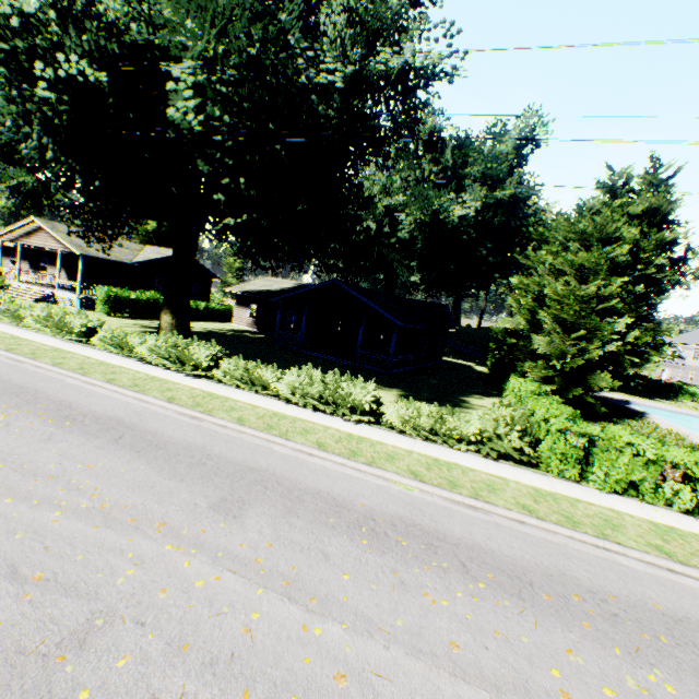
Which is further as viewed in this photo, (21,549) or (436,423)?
(436,423)

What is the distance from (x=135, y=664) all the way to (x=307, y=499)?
3.83m

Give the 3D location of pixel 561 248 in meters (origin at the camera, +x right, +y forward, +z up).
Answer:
(14.26, 23.47, 6.78)

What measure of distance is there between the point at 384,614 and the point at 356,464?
4301 mm

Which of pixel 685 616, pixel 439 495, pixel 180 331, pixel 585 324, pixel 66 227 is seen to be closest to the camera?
pixel 685 616

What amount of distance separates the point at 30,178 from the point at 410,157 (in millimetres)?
37175

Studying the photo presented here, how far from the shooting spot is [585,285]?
64.6 feet

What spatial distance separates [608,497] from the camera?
9.76 m

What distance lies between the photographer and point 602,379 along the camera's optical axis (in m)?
18.9

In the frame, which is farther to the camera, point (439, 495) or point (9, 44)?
point (9, 44)

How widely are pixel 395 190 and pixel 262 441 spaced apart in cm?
3563

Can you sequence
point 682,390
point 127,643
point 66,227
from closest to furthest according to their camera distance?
point 127,643
point 66,227
point 682,390

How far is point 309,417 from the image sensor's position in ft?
39.2

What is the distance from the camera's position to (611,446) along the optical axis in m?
10.0

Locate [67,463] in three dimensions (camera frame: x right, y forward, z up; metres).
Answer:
(-5.61, 6.95, -2.27)

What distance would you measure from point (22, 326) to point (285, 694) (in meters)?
21.1

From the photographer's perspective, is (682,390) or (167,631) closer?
(167,631)

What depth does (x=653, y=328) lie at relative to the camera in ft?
116

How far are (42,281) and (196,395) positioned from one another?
1476 inches

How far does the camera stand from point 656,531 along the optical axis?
27.2ft

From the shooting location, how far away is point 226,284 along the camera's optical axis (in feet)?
247

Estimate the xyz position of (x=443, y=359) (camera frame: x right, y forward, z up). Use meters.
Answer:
(10.94, 40.47, -1.20)

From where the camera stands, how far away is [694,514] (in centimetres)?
937
